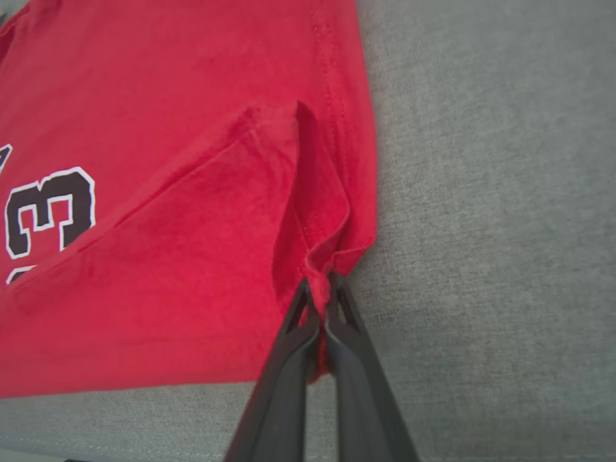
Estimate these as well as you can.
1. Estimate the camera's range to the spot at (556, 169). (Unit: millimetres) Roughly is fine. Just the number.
95
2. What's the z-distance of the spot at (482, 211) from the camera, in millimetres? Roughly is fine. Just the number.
99
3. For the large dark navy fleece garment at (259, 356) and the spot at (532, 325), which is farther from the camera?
Not found.
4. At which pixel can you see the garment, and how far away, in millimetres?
(165, 192), 130 millimetres
